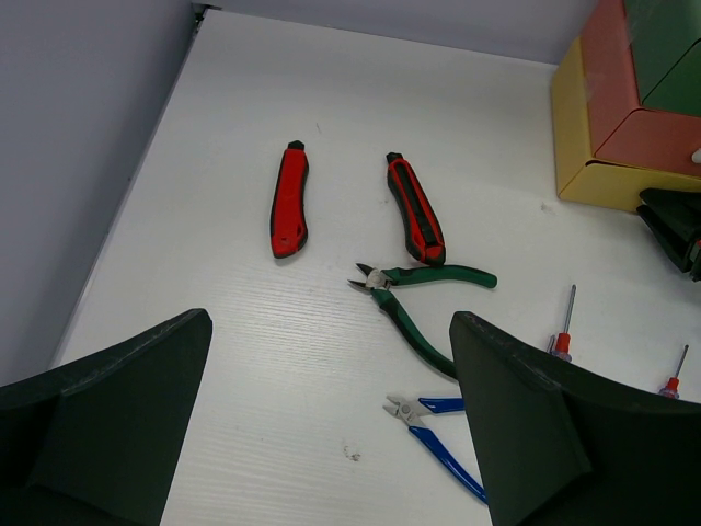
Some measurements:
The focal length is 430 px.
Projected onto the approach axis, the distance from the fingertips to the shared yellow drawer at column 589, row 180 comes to 29.5 cm.
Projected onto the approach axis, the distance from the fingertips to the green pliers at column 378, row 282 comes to 18.9 cm.
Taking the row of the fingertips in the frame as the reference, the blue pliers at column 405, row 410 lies below it.
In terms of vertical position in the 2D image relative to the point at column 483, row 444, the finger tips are further up.
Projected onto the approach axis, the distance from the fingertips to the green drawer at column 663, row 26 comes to 32.2 cm.
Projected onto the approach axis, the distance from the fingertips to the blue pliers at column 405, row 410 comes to 7.0 cm.
